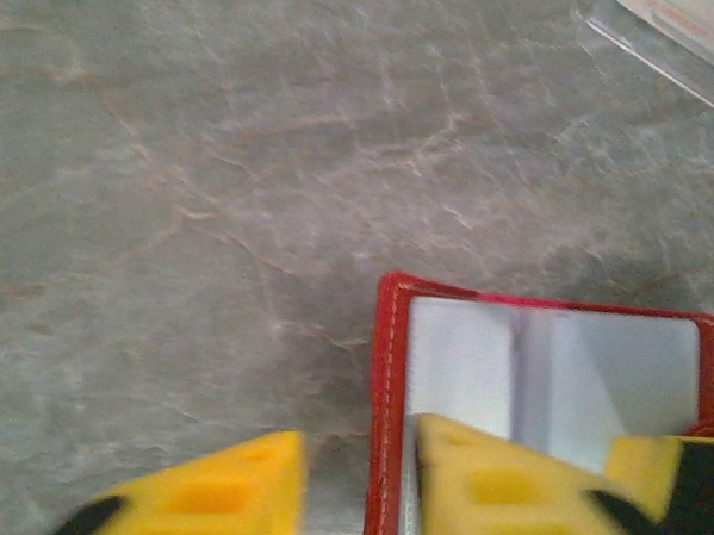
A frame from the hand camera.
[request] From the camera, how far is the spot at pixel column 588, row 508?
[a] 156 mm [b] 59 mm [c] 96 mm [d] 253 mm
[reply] [b] 59 mm
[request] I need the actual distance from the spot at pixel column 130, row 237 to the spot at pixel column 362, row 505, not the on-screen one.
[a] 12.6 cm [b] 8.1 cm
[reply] [a] 12.6 cm
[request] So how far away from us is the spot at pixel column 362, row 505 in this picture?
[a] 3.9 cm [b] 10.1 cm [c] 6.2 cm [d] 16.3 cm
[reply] [d] 16.3 cm
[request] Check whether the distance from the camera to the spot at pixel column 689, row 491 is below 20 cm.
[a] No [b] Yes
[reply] [b] Yes
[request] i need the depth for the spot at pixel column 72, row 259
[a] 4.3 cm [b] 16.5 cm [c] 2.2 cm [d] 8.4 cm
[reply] [b] 16.5 cm
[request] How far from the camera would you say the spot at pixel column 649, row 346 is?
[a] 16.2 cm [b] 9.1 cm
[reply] [a] 16.2 cm
